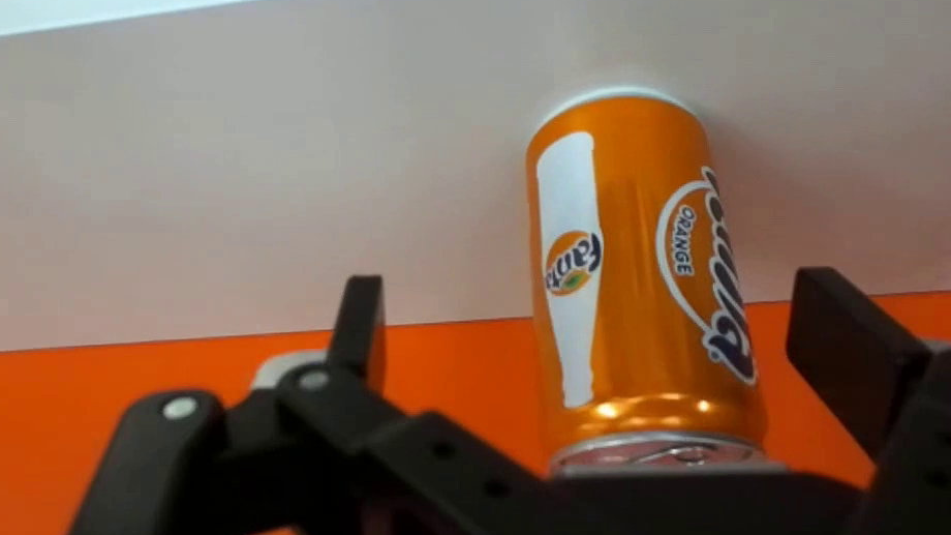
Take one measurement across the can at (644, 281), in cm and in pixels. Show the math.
Real size ~ 5.2 cm
Edges: (533, 294), (736, 271)
Size in the image = sqrt((736 - 533)**2 + (294 - 271)**2) = 204 px
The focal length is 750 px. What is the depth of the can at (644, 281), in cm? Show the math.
Depth = focal length * real size / size in the image = 750 * 5.2 / 204 = 19.1 cm
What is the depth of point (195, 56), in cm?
21.8
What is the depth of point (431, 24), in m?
0.205
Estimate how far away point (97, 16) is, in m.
0.209
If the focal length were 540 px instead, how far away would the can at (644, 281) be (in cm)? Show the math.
Depth = focal length * real size / size in the image = 540 * 5.2 / 204 = 13.8 cm
